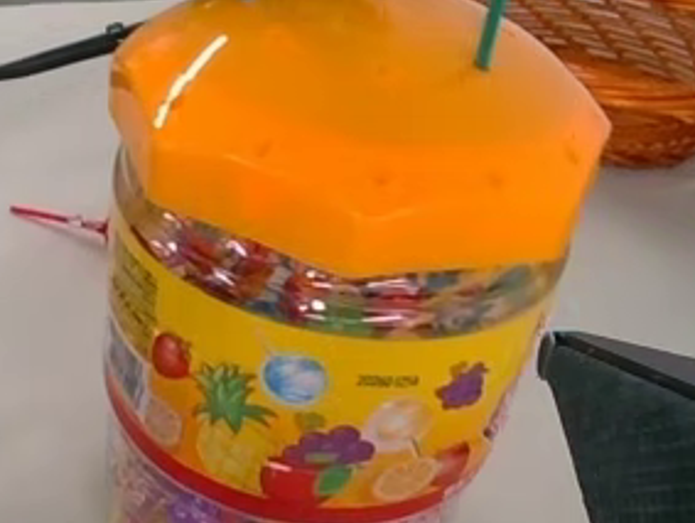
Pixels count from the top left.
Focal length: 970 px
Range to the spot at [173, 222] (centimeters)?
Approximately 25.8 centimeters.
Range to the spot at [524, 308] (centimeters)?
Approximately 28.0 centimeters.
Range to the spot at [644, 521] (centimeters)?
Approximately 8.8 centimeters.
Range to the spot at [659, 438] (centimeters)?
Approximately 8.6 centimeters.
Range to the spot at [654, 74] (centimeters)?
Approximately 81.8 centimeters.
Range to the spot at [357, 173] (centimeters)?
Approximately 23.9 centimeters.
